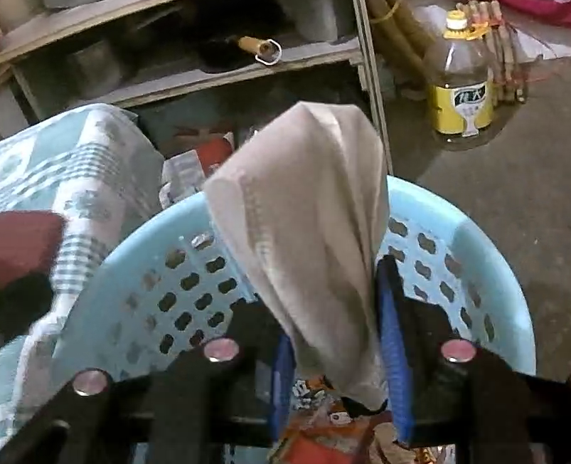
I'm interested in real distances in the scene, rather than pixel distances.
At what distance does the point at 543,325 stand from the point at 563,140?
0.538 meters

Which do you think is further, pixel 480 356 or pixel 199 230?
pixel 199 230

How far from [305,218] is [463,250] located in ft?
0.500

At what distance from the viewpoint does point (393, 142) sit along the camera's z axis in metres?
1.073

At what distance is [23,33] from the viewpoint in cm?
82.1

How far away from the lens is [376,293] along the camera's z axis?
0.366 feet

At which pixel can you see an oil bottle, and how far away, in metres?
(461, 85), 0.895 metres

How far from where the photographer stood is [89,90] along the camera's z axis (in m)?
0.893

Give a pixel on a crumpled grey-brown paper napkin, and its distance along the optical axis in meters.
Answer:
(315, 228), 0.103 meters

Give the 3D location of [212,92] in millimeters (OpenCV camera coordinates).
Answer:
(-178, -325, 1000)

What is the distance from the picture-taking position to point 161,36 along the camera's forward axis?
0.965m

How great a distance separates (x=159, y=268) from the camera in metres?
0.288

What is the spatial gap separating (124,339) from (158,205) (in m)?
0.278

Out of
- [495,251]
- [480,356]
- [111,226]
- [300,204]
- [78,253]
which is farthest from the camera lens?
[111,226]

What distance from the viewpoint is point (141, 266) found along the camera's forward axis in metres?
0.276

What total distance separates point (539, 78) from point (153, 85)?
3.632 feet

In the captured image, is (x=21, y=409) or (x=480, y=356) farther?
(x=21, y=409)

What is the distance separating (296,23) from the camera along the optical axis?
794mm

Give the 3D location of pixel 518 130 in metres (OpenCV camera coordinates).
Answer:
(0.604, -0.248, 0.998)
